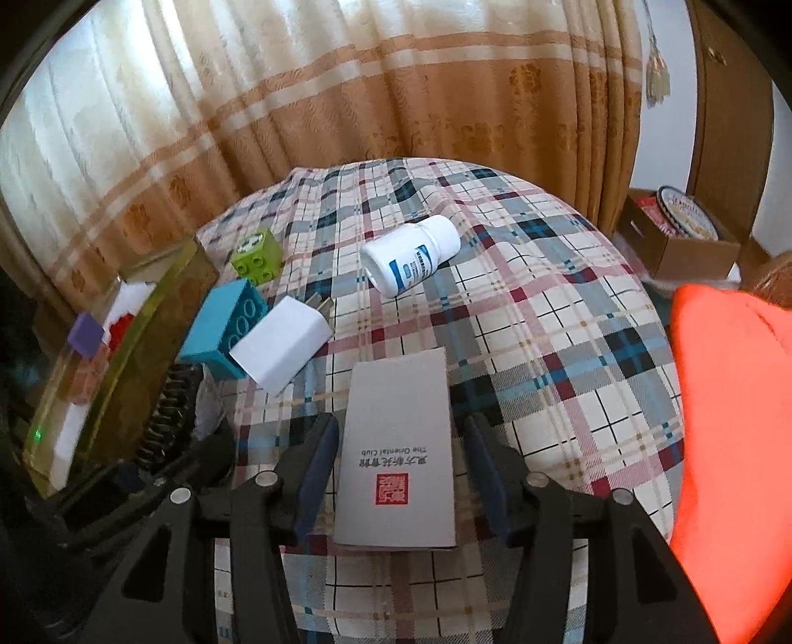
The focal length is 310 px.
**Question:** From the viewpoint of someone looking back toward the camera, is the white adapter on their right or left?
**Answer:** right

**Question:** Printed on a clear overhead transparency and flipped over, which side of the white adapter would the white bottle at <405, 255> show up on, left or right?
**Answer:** left

